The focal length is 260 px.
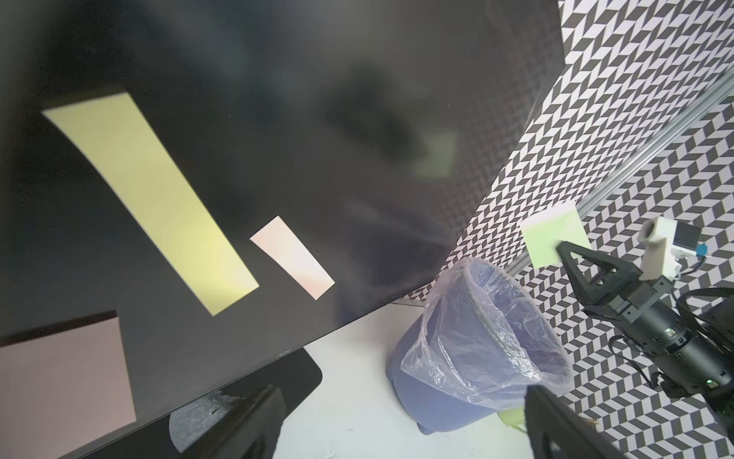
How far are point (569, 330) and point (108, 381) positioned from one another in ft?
2.989

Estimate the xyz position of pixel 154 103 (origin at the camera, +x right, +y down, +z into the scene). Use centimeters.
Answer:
(-7.5, -4.2, 8.5)

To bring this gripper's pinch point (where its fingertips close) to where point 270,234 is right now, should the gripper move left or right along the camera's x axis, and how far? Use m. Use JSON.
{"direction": "left", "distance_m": 0.066}

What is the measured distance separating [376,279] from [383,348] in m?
0.330

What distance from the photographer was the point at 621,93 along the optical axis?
0.504 m

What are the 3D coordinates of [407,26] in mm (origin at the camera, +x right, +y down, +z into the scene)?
(13, -105, 134)

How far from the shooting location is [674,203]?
623mm

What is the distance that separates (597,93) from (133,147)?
2.180 feet

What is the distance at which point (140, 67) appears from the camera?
7.8 cm

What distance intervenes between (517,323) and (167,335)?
557 millimetres

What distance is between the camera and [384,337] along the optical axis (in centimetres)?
60.4

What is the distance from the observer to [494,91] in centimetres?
23.6

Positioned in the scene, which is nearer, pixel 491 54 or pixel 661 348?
pixel 491 54

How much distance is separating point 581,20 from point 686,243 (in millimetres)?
317

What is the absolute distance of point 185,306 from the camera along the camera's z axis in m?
0.139

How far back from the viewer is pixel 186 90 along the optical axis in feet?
0.289

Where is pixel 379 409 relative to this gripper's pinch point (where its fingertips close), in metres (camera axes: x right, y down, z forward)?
(-0.006, 0.242, 0.380)

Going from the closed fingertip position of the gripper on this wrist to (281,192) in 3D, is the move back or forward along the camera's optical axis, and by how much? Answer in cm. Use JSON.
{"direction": "forward", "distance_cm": 4.6}

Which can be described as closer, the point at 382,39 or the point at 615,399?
the point at 382,39

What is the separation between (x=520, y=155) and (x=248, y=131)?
54.7 cm

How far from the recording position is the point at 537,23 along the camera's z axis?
0.215 meters

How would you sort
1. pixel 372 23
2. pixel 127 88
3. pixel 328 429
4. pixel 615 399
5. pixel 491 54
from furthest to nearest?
pixel 615 399
pixel 328 429
pixel 491 54
pixel 372 23
pixel 127 88

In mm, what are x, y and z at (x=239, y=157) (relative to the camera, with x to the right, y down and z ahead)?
(-63, -34, 113)

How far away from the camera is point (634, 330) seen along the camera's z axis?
300 mm

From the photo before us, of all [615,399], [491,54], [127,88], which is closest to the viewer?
[127,88]

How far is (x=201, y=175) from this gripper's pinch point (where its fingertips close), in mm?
108

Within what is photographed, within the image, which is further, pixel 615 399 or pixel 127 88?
pixel 615 399
